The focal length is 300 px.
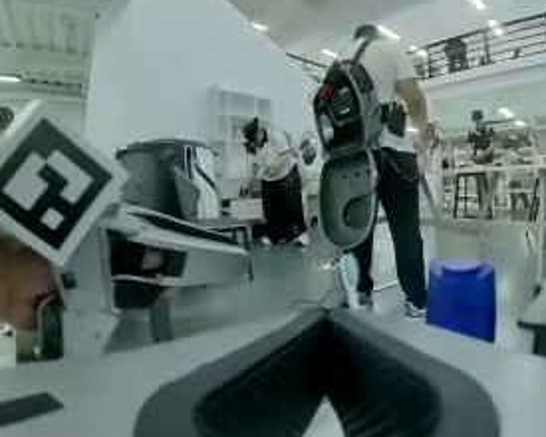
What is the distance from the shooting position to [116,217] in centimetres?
19.1

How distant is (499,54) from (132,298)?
6140 millimetres

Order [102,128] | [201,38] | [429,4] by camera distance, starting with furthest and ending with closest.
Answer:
[429,4]
[201,38]
[102,128]

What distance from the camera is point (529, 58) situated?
3.246 m

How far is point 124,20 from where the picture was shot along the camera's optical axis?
7.899 ft

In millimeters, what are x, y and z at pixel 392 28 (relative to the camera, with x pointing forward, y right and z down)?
(5735, 2712, -4450)

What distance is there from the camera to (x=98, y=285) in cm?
17.6

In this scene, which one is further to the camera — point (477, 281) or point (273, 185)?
point (273, 185)

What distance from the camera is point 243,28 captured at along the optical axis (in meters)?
3.502

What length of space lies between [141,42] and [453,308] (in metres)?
3.298

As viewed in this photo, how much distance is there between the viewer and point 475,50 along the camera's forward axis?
164.02 inches

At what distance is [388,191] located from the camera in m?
1.254

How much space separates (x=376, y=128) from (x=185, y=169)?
151.1 centimetres

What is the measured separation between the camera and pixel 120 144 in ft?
8.413

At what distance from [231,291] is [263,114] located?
2428 millimetres

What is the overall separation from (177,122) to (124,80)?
0.666 metres

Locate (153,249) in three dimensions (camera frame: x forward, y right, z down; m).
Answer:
(0.197, -0.077, 0.021)

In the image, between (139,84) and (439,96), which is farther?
(439,96)

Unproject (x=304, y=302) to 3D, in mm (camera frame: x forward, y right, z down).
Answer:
(1817, 181, 511)

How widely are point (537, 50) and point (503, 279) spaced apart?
4.671 metres

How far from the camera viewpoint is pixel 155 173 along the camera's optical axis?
2.161 meters

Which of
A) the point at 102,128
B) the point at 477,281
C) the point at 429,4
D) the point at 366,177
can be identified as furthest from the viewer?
the point at 429,4

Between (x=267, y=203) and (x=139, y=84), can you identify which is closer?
(x=139, y=84)
